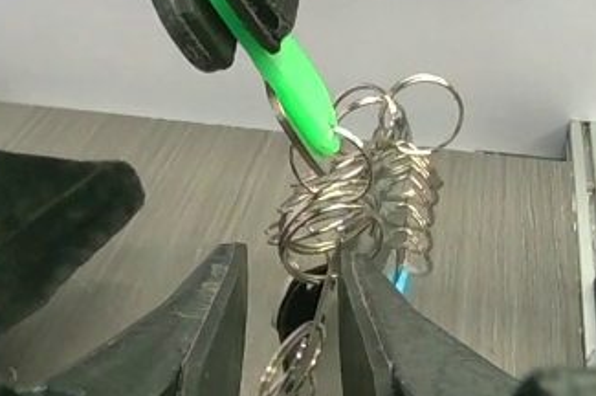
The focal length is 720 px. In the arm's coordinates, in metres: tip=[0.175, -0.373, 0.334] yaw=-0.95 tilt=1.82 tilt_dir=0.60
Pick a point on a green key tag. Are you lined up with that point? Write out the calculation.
Green key tag: at (288, 74)
Going straight down, the gripper lands at: (288, 260)
Gap right in the image ≈ 0.004 m
Gap up in the image ≈ -0.005 m (measured in the arm's xy plane; from this camera angle, the point appears above the landing spot)
Image right, in the arm's axes = (cos(yaw), sin(yaw)) = (cos(-0.95), sin(-0.95)) = (0.582, -0.813)
Image up, in the arm's axes = (-sin(yaw), cos(yaw)) = (0.813, 0.582)
Move = gap right * image right + gap up * image up = 0.004 * (0.582, -0.813) + (-0.005) * (0.813, 0.582) = (-0.002, -0.006) m
Goal = tip + move = (0.175, -0.373) + (-0.002, -0.006) = (0.173, -0.379) m
Length of the move = sqrt((-0.002)^2 + (-0.006)^2) = 0.006 m
Lined up (within 0.02 m)? 0.006 < 0.02, so yes
